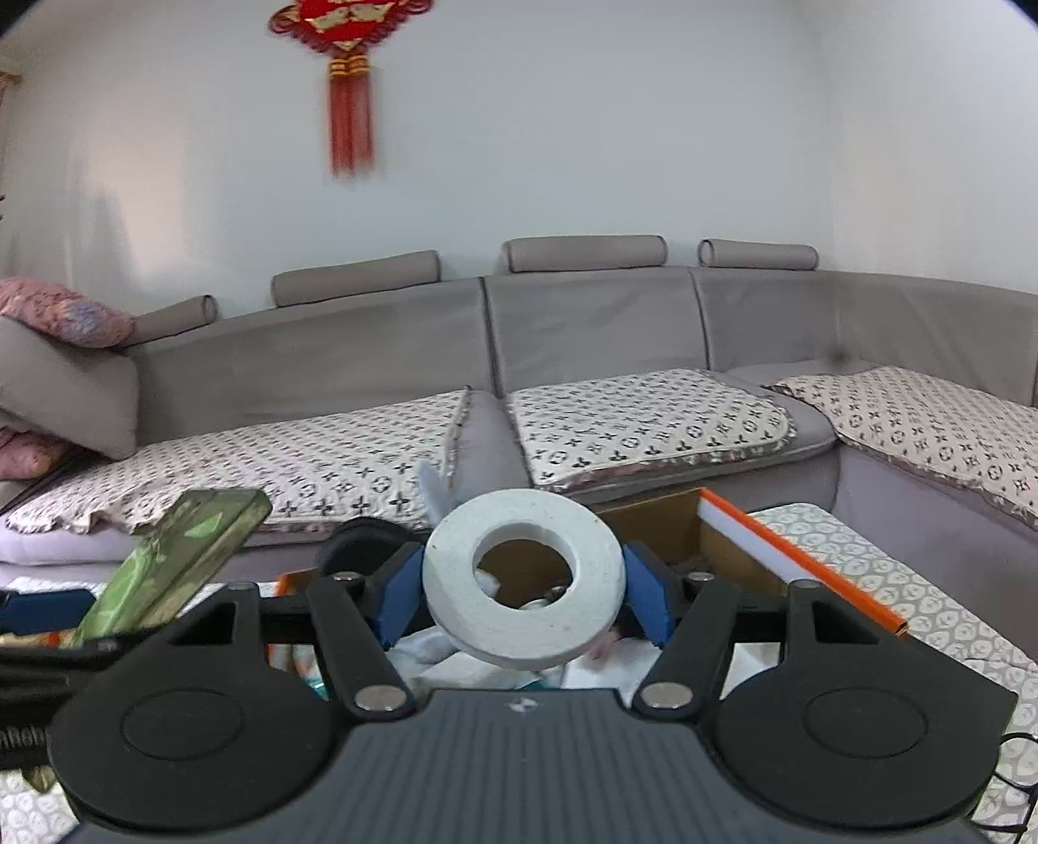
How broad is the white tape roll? 0.045 meters.
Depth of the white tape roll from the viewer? 0.096 meters.
